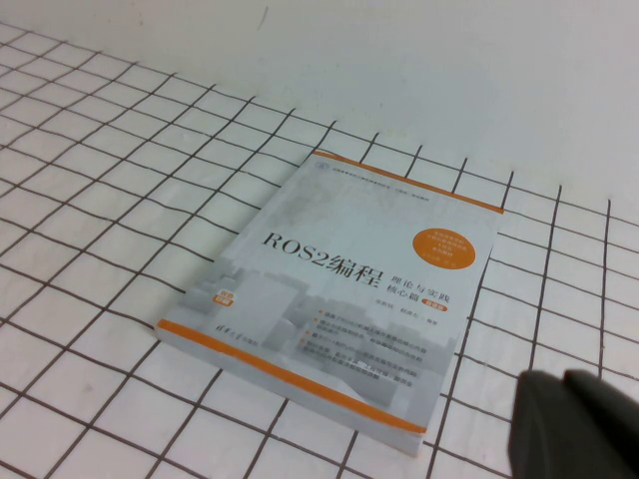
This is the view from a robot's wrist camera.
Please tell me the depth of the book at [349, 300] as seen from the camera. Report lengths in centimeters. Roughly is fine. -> approximately 44 centimeters
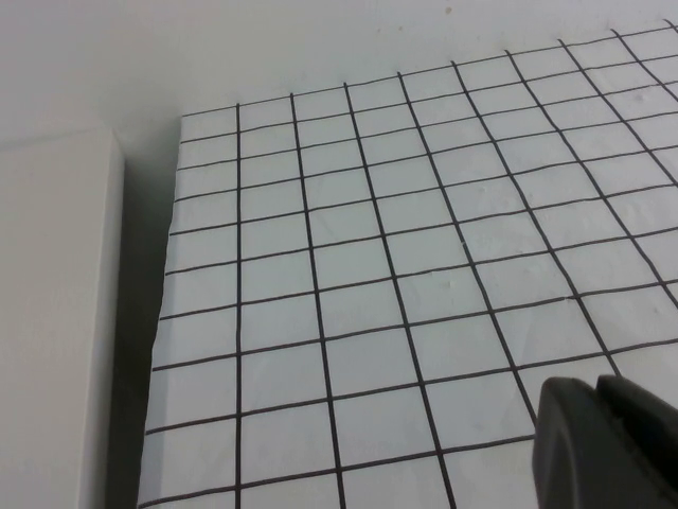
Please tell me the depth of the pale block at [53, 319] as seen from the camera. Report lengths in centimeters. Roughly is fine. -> approximately 41 centimeters
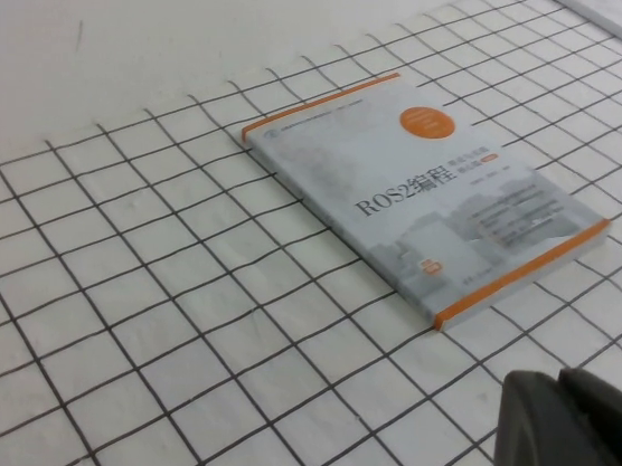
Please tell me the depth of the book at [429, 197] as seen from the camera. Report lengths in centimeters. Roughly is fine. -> approximately 56 centimeters
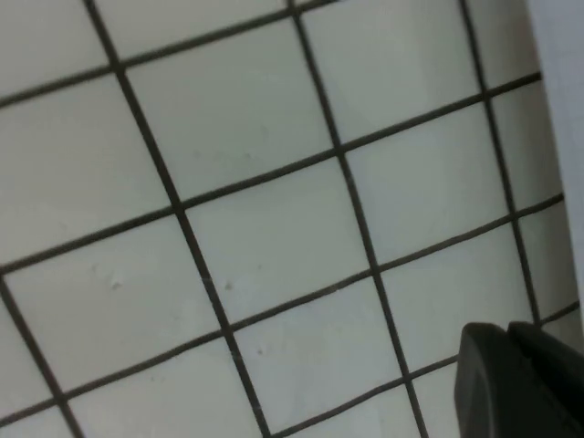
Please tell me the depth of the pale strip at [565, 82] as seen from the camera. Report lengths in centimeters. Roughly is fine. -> approximately 19 centimeters
